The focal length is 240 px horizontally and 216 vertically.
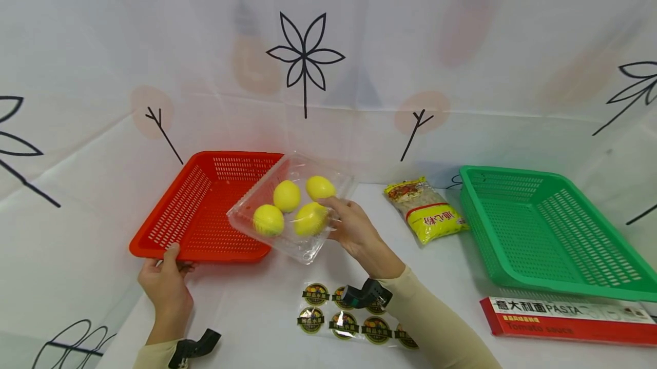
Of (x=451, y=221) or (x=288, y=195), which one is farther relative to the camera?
(x=451, y=221)

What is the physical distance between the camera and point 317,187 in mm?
490

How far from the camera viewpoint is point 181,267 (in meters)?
0.47

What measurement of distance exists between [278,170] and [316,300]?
297mm

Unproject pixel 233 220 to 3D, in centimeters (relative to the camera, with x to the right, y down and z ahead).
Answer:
(-14.9, 6.8, 41.5)

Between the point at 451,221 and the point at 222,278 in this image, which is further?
the point at 451,221

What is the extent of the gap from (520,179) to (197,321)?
81.6 cm

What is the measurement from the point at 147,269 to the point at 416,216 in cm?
57.0

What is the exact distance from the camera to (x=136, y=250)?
443 millimetres

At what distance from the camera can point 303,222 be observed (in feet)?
1.44

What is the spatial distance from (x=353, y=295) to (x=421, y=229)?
1.011 ft

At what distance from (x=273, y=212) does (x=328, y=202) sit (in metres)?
0.11

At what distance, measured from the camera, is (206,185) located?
682 mm

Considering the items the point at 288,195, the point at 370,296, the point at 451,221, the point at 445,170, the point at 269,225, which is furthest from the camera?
the point at 445,170

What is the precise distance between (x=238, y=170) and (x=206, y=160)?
9.2cm

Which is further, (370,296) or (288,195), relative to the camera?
(288,195)

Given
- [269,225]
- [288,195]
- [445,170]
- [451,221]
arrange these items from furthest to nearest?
[445,170], [451,221], [288,195], [269,225]

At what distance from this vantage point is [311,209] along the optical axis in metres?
0.45

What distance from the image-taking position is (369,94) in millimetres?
493

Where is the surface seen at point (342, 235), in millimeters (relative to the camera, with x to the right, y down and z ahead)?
(41, 101, 431)

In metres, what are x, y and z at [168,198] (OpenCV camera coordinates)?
(-0.347, 0.036, 0.553)

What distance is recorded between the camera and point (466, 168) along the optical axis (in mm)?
621

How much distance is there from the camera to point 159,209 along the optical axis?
523mm
